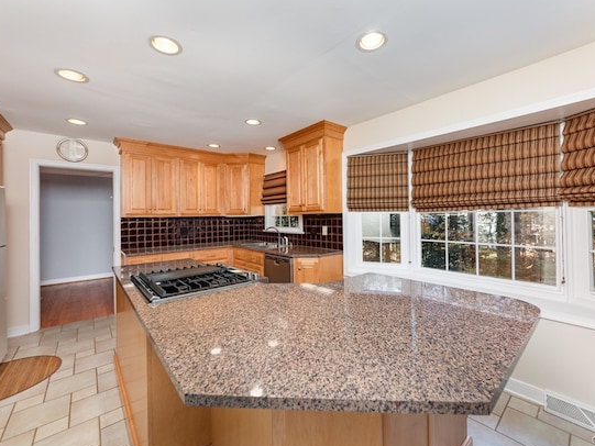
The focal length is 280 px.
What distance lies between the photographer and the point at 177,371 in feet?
2.67

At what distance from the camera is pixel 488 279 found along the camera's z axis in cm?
234

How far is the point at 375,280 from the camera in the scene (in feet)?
6.02

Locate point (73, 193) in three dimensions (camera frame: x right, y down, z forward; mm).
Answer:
(-4622, -609, 6036)

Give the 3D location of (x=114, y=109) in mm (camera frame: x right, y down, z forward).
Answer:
(-1686, -1058, 2682)

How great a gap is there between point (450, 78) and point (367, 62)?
0.70 metres

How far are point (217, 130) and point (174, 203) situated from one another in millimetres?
1398

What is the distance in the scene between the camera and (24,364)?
107 inches

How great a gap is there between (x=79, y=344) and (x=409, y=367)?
360 centimetres

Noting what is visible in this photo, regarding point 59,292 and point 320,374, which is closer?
point 320,374

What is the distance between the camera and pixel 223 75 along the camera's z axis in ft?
6.70

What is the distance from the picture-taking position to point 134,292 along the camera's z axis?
1667 mm

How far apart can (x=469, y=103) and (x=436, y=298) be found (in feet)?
5.43

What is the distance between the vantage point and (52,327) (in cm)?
354

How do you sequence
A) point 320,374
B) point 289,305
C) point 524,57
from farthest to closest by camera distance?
point 524,57 → point 289,305 → point 320,374

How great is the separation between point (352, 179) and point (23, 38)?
272cm

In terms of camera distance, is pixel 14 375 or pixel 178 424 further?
pixel 14 375

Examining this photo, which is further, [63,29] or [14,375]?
[14,375]

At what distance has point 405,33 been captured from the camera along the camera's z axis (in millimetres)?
1561

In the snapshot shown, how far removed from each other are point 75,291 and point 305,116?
526cm

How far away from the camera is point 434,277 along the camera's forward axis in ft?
8.79

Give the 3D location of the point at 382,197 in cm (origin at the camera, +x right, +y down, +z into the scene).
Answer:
(91, -28, 297)

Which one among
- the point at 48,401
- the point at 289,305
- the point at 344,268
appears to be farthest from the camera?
the point at 344,268
